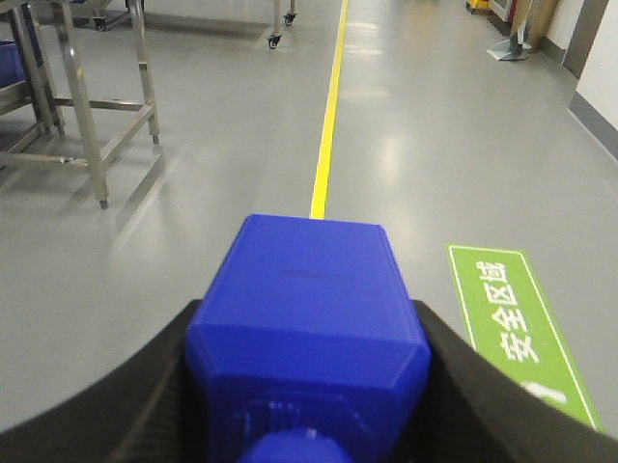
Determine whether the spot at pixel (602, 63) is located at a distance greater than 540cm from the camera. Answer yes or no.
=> no
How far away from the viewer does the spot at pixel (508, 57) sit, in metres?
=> approx. 3.804m
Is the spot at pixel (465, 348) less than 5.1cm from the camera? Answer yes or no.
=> no
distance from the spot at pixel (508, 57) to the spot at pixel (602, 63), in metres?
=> approx. 1.225m
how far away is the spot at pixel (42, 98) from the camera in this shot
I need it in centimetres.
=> approx. 220.4cm
